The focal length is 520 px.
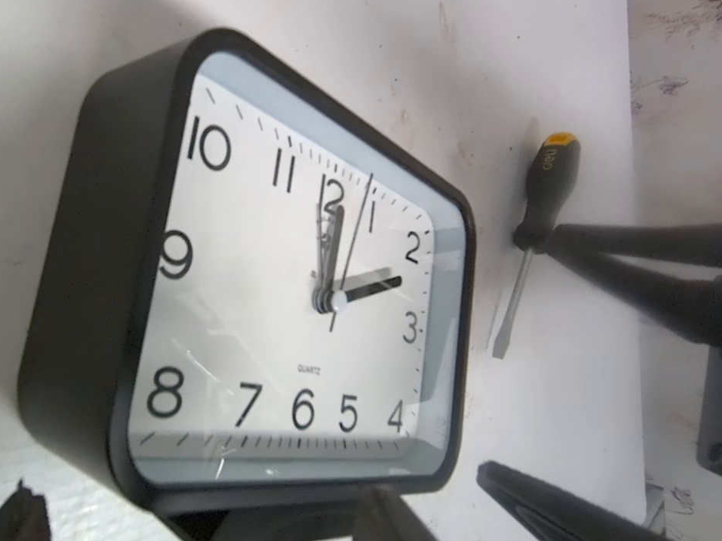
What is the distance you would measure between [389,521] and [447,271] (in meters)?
0.128

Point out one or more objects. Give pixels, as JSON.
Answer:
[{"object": "black-handled screwdriver", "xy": [534, 221]}]

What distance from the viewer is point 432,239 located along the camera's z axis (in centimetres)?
20.8

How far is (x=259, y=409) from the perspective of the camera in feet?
0.449

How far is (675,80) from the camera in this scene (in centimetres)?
73.8

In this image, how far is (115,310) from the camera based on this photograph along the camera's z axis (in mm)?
94

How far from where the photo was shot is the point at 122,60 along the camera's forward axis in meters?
0.127

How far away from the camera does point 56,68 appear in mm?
111

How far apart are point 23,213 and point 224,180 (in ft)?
0.162

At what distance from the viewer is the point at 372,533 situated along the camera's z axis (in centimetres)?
9.4

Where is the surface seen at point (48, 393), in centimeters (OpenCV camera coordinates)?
(-6.7, 2.5, 10.0)

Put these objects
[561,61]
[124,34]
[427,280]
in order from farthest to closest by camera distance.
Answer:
[561,61] → [427,280] → [124,34]

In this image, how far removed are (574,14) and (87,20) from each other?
46.6cm

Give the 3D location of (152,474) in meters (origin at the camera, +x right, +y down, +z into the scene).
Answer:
(-0.043, 0.040, 0.103)

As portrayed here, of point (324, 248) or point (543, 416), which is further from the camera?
point (543, 416)

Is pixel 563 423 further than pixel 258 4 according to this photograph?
Yes

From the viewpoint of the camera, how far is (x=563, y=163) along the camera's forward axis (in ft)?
1.251

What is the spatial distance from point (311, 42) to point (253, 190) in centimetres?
9.1
